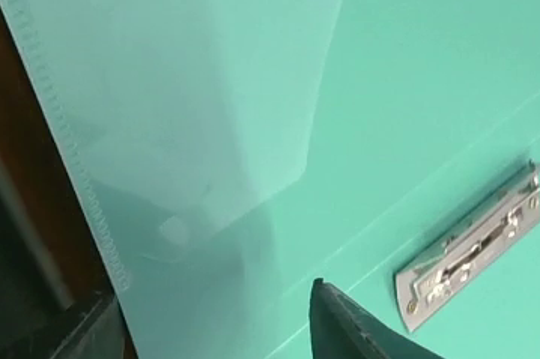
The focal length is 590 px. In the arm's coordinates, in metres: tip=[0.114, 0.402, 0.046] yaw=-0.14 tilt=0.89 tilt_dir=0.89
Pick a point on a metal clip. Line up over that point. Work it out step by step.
Metal clip: pixel (448, 263)
Spot straight below the gripper: (158, 270)
Offset right in the image ~ 0.133 m
Offset up in the image ~ -0.015 m
Image right, in the arm's axes = (cos(yaw), sin(yaw)) = (cos(-0.14), sin(-0.14)) = (0.990, -0.140)
Image up, in the arm's axes = (-sin(yaw), cos(yaw)) = (0.140, 0.990)
Move = offset right * image right + offset up * image up = 0.133 * (0.990, -0.140) + (-0.015) * (0.140, 0.990) = (0.130, -0.033) m
Goal = tip + move = (0.114, 0.402) + (0.130, -0.033) = (0.244, 0.369) m
Length of the move = sqrt(0.130**2 + (-0.033)**2) = 0.134 m
Lined up before moving (within 0.02 m)? 0.134 >= 0.02, so no
